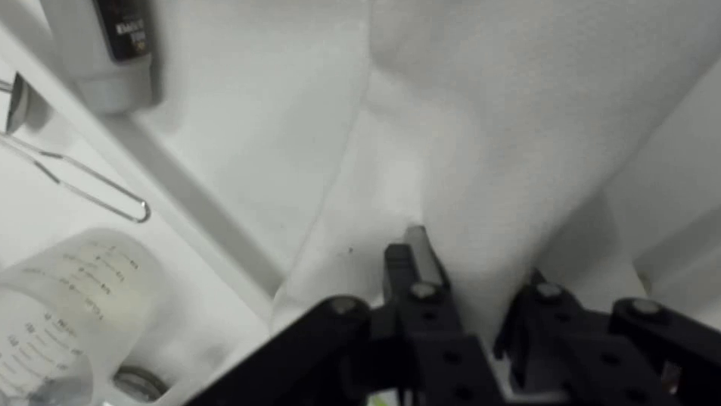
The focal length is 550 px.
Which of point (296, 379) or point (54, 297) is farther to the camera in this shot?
point (54, 297)

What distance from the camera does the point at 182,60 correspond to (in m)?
0.279

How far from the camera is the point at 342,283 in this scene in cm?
17.9

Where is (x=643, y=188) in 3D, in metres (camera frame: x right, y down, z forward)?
(0.134, -0.007, 0.266)

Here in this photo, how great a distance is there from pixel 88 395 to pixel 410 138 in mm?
206

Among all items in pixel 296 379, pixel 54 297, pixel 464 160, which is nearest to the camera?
pixel 296 379

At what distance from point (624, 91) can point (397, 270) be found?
0.065m

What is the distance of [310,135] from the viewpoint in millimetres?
281

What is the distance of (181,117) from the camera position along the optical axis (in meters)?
0.289

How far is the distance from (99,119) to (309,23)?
114mm

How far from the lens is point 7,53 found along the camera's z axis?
0.868 feet

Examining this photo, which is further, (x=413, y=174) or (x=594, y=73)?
(x=413, y=174)

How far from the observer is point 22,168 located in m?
0.318

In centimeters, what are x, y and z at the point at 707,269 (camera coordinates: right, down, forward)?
(16.3, 3.1, 26.6)

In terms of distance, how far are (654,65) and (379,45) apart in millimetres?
71

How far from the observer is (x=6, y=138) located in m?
0.313

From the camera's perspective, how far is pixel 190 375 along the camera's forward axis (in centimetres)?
34.8

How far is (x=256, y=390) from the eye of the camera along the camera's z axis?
0.094 m

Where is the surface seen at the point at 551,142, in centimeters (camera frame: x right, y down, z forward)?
(4.3, -1.3, 12.5)

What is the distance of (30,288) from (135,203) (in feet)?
0.262

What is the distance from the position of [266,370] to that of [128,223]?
0.818ft

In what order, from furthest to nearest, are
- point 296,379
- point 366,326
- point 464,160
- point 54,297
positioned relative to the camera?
1. point 54,297
2. point 464,160
3. point 366,326
4. point 296,379

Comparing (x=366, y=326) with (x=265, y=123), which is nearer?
(x=366, y=326)
